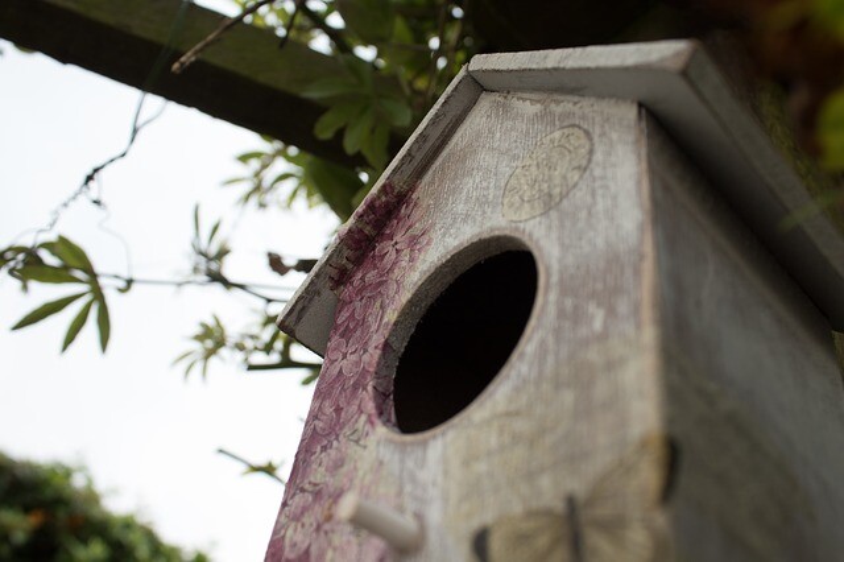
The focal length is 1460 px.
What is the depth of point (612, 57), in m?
0.243
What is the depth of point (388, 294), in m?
0.270
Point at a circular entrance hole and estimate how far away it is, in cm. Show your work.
Pixel: (463, 339)
Endpoints: (398, 429), (528, 251)
Apparent span = √((528 - 398)² + (429 - 251)²) = 220 px
True span ≈ 4.6 cm
Depth = focal length · true span / apparent span = 1460 · 4.6 / 220 = 30.5 cm
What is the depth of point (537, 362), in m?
0.222
